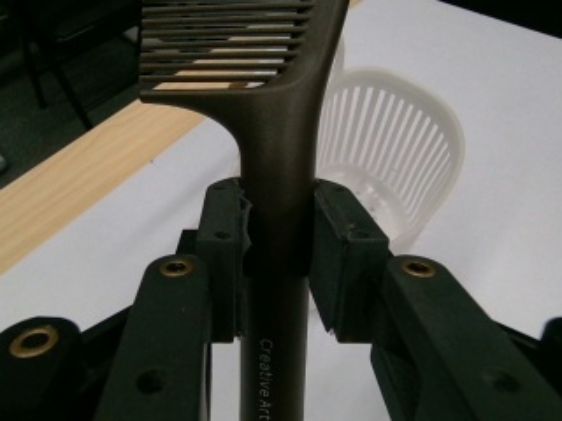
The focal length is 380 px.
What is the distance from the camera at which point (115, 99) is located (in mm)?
1339

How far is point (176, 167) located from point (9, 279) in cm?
14.9

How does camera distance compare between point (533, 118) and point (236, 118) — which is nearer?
point (236, 118)

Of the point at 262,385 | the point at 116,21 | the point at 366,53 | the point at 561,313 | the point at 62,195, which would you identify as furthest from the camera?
the point at 116,21

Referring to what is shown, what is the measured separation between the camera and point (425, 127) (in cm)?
24.0

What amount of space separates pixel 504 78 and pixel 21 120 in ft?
4.818

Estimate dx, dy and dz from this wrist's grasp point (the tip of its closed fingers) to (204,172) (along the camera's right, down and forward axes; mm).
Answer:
(-64, -39, 201)

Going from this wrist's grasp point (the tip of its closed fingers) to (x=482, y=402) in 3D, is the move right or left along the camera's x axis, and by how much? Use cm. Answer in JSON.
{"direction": "right", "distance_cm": 2.5}

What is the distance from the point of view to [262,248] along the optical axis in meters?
0.099

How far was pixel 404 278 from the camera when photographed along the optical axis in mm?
73

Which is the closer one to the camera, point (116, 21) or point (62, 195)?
point (62, 195)

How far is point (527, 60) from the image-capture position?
0.409 m

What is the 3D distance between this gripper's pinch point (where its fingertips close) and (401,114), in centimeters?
16.9

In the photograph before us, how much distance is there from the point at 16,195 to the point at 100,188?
0.251 ft

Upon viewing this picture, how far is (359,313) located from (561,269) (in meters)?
0.258

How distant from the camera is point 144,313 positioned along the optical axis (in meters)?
0.061

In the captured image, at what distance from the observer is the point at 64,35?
0.865m

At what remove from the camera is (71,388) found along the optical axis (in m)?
0.056

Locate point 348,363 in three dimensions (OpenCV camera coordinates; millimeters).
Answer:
(40, 92, 232)

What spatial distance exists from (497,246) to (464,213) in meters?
0.033

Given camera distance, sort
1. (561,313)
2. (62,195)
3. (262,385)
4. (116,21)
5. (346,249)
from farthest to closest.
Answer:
1. (116,21)
2. (62,195)
3. (561,313)
4. (262,385)
5. (346,249)

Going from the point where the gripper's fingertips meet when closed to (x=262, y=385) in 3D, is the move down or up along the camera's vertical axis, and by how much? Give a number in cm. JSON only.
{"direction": "down", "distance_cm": 4.1}

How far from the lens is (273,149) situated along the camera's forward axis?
9.4 centimetres

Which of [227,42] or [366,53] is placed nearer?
[227,42]

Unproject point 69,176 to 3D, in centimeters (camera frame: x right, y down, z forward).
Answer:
(-19.6, -3.2, 33.7)

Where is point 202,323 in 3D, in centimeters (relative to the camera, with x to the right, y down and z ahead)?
(-1.2, 1.8, 6.0)

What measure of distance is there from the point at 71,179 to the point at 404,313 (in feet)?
1.132
